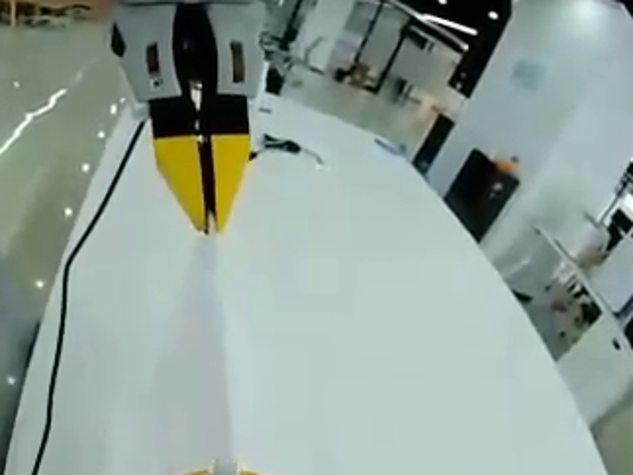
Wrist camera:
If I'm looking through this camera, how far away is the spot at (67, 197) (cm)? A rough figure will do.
approx. 209 centimetres
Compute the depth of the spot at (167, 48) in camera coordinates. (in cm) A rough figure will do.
approx. 18 centimetres
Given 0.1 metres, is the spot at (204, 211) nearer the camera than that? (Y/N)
N
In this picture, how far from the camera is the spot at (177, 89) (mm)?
approx. 186 millimetres
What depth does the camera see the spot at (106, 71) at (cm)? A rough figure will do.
approx. 401 centimetres
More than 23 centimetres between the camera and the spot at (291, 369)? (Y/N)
Y
